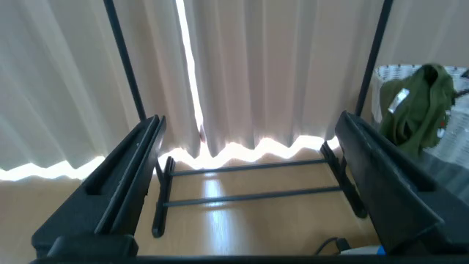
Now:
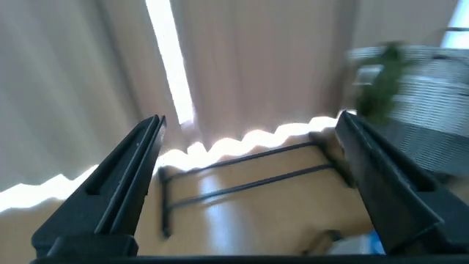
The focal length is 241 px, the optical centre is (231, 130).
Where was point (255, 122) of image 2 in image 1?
[267, 130]
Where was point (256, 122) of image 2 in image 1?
[269, 131]
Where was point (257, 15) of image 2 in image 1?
[280, 19]
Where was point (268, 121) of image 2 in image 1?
[281, 131]
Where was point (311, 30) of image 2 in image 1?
[337, 40]
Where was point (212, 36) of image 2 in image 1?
[229, 37]
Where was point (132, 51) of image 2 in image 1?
[147, 46]
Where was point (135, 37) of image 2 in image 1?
[152, 31]
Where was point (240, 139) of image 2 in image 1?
[251, 147]
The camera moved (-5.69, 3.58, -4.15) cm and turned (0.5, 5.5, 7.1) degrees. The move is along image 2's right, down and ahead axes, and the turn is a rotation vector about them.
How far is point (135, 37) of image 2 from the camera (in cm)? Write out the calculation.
Same point in image 1: (152, 31)
Lens distortion: small
With the camera's turn undone = (152, 31) rotated by (-0.5, -5.5, -7.1) degrees = (114, 42)
Shift in x = 114 − 135 = -21 px
Pixels from centre = 114 − 231 = -117 px
Depth = (focal length × move right − pixels from centre × move ahead) ÷ shift = (241 × (-5.69) − (-117) × (-4.15)) ÷ (-21) = (-1371.29 − 485.55) ÷ (-21) = -1856.84 ÷ (-21) = 88.4 cm
